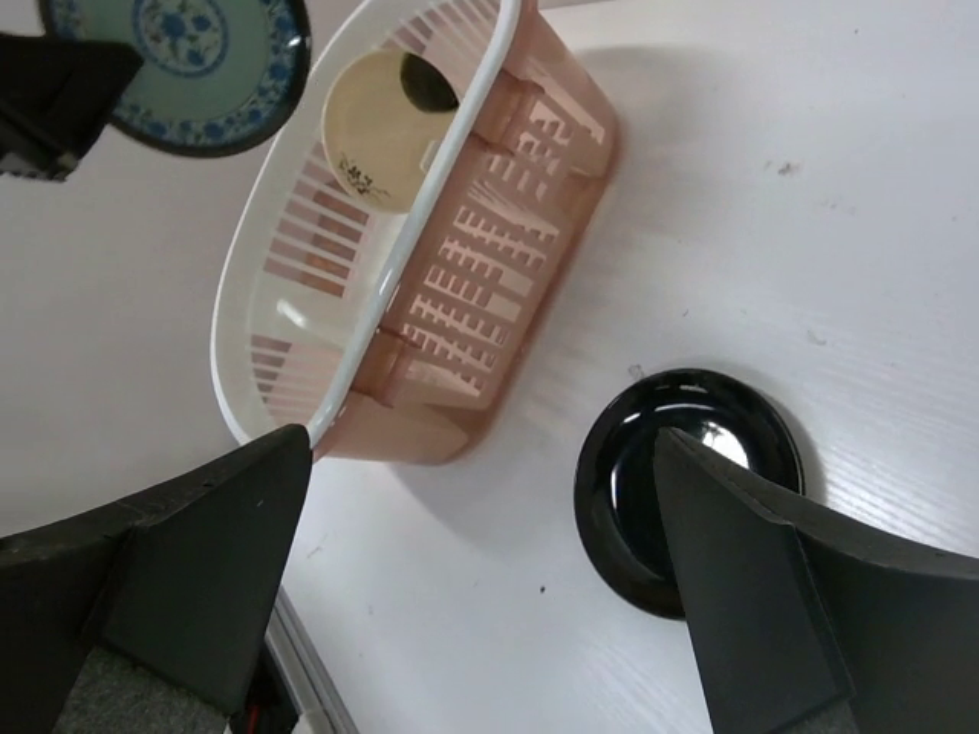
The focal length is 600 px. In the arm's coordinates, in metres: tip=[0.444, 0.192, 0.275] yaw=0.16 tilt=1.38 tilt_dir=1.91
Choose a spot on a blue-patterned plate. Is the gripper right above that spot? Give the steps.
Blue-patterned plate: at (219, 83)
Going straight down, the gripper lands at: (816, 551)
Error right in the image ~ -0.222 m
Error up in the image ~ 0.285 m
Image right, in the arm's axes = (cos(yaw), sin(yaw)) = (cos(0.16), sin(0.16)) = (0.987, 0.159)
Image up, in the arm's axes = (-sin(yaw), cos(yaw)) = (-0.159, 0.987)
Move = error right * image right + error up * image up = -0.222 * (0.987, 0.159) + 0.285 * (-0.159, 0.987) = (-0.264, 0.246) m
Goal = tip + move = (0.444, 0.192) + (-0.264, 0.246) = (0.180, 0.438) m
Distance to move = sqrt((-0.264)**2 + 0.246**2) = 0.361 m
Lined up (within 0.02 m)? 0.361 >= 0.02, so no
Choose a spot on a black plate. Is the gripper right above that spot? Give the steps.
Black plate: at (712, 405)
Going straight down, the gripper lands at: (816, 551)
Error right in the image ~ -0.039 m
Error up in the image ~ 0.087 m
Image right, in the arm's axes = (cos(yaw), sin(yaw)) = (cos(0.16), sin(0.16)) = (0.987, 0.159)
Image up, in the arm's axes = (-sin(yaw), cos(yaw)) = (-0.159, 0.987)
Move = error right * image right + error up * image up = -0.039 * (0.987, 0.159) + 0.087 * (-0.159, 0.987) = (-0.052, 0.080) m
Goal = tip + move = (0.444, 0.192) + (-0.052, 0.080) = (0.392, 0.272) m
Distance to move = sqrt((-0.052)**2 + 0.080**2) = 0.095 m
Lined up (within 0.02 m)? 0.095 >= 0.02, so no
